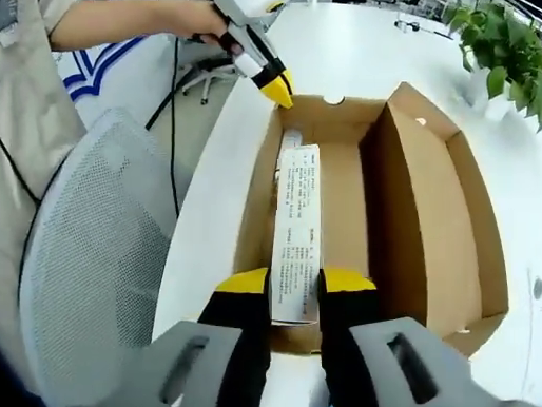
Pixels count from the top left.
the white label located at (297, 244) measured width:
1.0 inches
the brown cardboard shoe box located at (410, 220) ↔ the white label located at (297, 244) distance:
5.0 inches
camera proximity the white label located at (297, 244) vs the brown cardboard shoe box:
the white label
